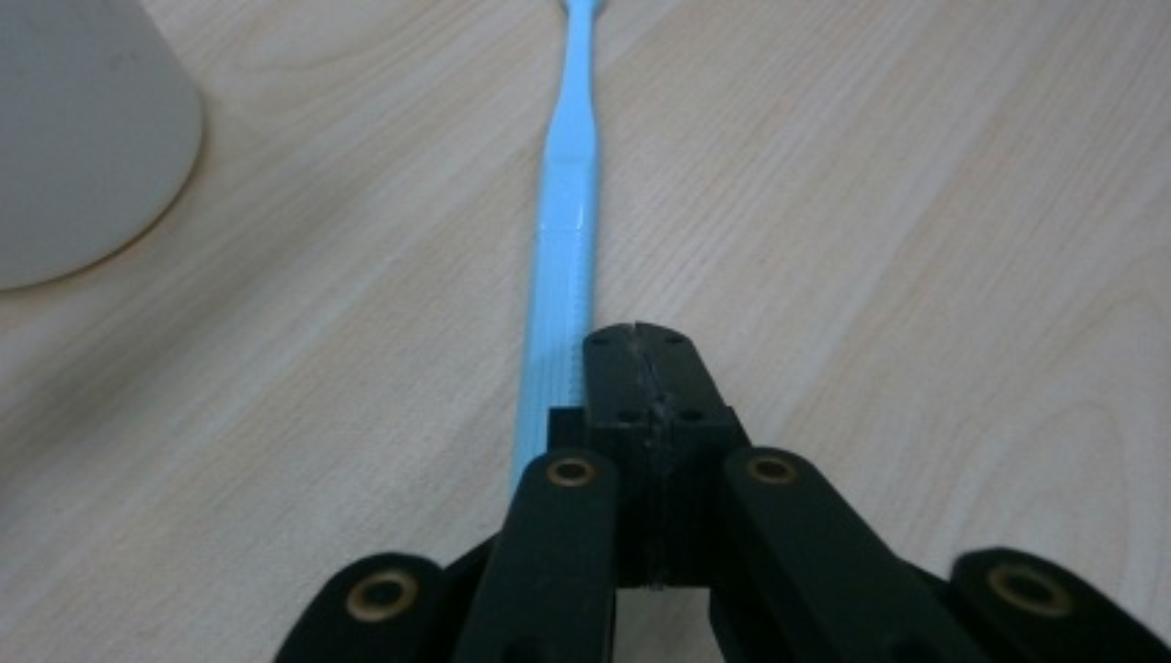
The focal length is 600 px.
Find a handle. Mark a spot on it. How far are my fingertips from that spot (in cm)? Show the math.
Where the fingertips would meet: at (640, 366), depth ≈ 11.2 cm
Handle: at (562, 261), depth ≈ 12.1 cm
Ahead = object depth − fingertip depth = 12.1 − 11.2 = 0.9 cm
Right of the fingertips ≈ -1.5 cm
Down from the fingertips ≈ -2.1 cm
Distance = √(ahead² + right² + down²) = √(0.9² + (-1.5)² + (-2.1)²) = 2.7 cm
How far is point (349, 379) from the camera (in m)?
0.11
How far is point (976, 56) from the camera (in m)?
0.15
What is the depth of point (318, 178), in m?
0.13
